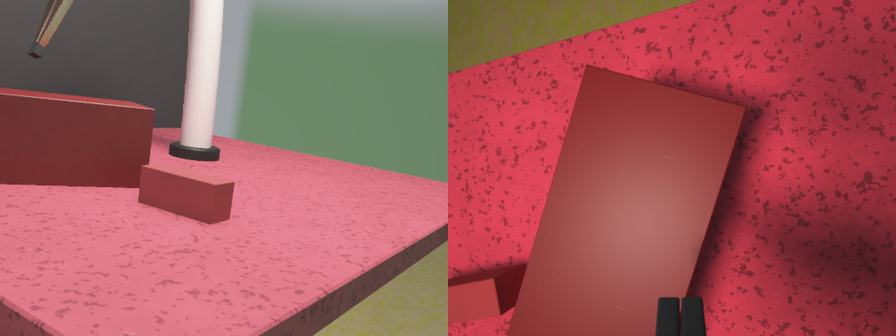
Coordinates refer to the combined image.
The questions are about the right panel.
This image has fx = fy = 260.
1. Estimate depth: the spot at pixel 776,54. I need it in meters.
0.227 meters
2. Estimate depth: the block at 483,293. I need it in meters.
0.230 meters
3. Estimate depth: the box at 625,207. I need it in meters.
0.152 meters
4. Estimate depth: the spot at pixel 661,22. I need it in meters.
0.246 meters
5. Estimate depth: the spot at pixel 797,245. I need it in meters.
0.221 meters
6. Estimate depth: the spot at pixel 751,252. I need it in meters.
0.228 meters
